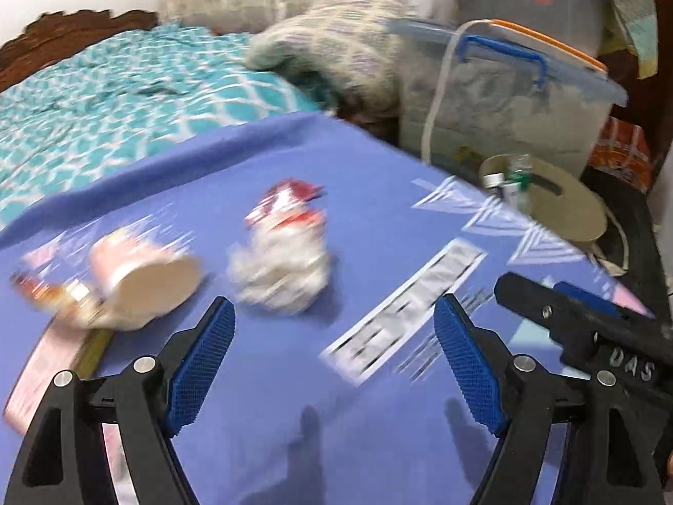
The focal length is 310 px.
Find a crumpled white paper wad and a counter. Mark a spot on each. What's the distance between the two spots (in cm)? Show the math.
Crumpled white paper wad: pixel (282, 273), depth ≈ 21.2 cm
Counter: pixel (345, 416), depth ≈ 16.5 cm
Offset across the image ≈ 9.4 cm
Depth offset = 21.2 - 16.5 = 4.7 cm
Distance = √(offset across the image² + depth offset²) = √(9.4² + 4.7²) = 10.5 cm
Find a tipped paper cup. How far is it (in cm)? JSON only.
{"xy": [151, 283], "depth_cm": 19.7}
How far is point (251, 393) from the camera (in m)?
0.175
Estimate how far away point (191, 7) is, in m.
1.542
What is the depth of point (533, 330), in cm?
20.2
